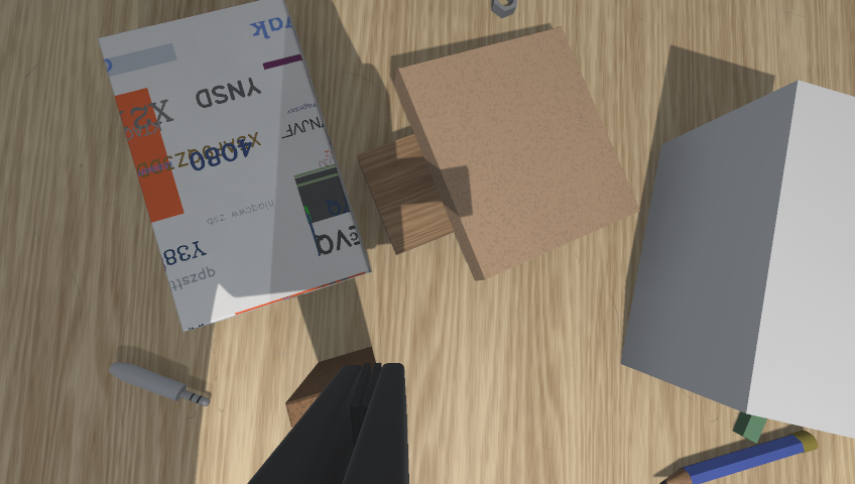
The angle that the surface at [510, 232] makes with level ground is 9 degrees.
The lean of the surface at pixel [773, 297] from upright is 90 degrees.
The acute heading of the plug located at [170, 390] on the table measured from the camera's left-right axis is 22 degrees.
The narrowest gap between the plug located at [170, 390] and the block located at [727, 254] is 21.1 centimeters.
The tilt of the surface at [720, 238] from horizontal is 90 degrees.
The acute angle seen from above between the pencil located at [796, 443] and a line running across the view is 13 degrees.
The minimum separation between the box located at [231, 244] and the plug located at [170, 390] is 3.1 centimeters.
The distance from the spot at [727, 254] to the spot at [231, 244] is 20.9 centimeters.
